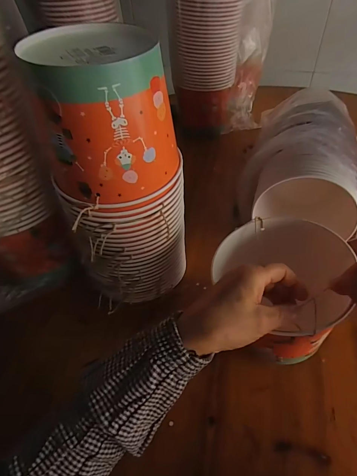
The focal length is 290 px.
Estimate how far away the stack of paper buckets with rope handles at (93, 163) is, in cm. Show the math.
Opposite edges: (80, 24), (160, 295)
Real span ≈ 36.2 cm
Span in pixels = √((160 − 80)² + (295 − 24)²) = 283 px
Depth = focal length × real span ÷ span in pixels = 290 × 36.2 ÷ 283 = 37.1 cm
